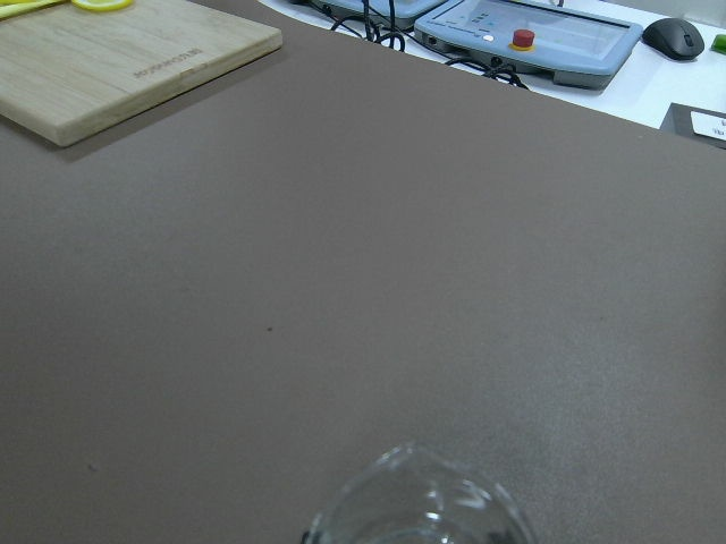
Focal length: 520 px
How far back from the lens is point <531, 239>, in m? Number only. 0.323
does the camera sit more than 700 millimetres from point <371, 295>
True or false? false
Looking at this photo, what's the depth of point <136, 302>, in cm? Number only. 27.2
